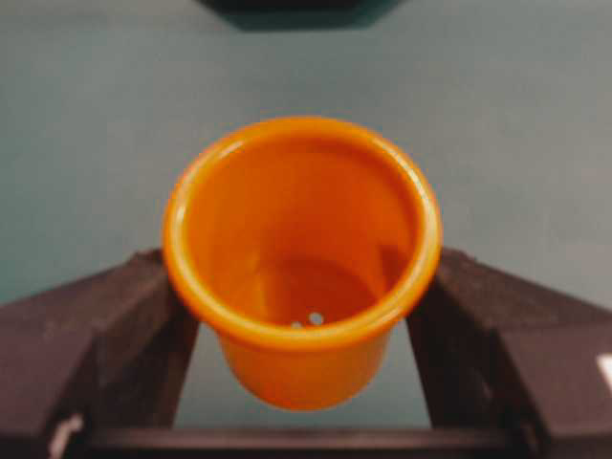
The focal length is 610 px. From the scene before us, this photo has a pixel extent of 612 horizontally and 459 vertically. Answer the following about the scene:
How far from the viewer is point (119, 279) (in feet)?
0.35

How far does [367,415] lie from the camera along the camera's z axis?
217mm

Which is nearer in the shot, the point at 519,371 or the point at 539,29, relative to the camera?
the point at 519,371

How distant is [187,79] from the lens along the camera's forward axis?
0.33 meters

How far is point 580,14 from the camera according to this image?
0.35 meters

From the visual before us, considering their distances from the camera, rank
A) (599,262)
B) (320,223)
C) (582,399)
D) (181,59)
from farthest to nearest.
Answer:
(181,59) → (599,262) → (320,223) → (582,399)

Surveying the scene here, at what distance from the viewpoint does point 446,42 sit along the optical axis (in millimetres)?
333

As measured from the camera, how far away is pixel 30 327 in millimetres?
84

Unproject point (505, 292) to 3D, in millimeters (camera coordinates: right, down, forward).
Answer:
(35, 11, 100)

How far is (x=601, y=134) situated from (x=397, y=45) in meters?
0.12

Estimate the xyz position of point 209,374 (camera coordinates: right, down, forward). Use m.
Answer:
(-0.032, 0.056, 0.229)

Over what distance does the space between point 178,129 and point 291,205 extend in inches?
6.96

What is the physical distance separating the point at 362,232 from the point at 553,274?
14.0cm

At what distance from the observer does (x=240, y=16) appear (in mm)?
357

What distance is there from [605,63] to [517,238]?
13.9cm

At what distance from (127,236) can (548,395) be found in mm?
225

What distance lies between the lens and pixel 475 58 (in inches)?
12.94

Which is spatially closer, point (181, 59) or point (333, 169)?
point (333, 169)

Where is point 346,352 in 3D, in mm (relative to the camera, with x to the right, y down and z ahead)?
(9, 23, 109)

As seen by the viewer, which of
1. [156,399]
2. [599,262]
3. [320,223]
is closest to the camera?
[156,399]

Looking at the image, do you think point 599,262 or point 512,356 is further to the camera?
point 599,262

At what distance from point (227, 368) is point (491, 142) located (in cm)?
16.9

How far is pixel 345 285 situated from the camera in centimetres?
15.8
